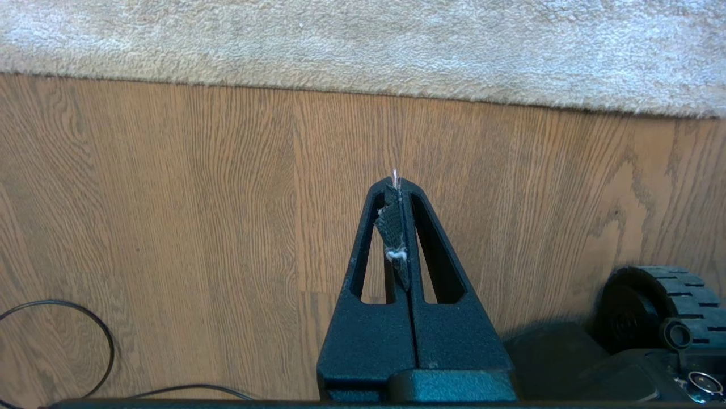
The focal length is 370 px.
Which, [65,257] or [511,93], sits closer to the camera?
[511,93]

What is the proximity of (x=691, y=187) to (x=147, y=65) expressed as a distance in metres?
0.66

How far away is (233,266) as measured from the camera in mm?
530

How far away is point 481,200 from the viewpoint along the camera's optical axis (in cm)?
46.7

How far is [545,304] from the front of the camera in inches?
20.87

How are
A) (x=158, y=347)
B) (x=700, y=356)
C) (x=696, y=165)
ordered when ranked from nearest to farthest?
(x=700, y=356)
(x=696, y=165)
(x=158, y=347)

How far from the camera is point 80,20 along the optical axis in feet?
1.29

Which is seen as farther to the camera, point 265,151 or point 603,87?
point 265,151

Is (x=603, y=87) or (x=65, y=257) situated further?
(x=65, y=257)

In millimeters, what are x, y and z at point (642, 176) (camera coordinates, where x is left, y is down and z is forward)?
(-340, -43, 446)

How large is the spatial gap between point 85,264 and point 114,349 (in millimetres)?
166

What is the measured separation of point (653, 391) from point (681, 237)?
0.771ft

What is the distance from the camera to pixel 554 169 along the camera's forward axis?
17.58 inches

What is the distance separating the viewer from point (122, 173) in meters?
0.48

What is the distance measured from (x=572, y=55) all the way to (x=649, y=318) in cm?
30.9

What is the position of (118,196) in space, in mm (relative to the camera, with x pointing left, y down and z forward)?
(332, -21, 496)

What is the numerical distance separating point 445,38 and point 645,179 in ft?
0.99

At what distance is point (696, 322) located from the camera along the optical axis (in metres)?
0.38

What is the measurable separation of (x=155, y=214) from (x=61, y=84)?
0.605 feet

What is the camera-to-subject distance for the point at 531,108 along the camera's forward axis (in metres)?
0.42

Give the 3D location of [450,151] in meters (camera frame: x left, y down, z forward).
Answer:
(-0.104, -0.071, 0.443)

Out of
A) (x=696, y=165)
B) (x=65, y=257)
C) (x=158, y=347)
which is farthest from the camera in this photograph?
(x=158, y=347)

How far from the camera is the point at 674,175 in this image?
1.459 feet
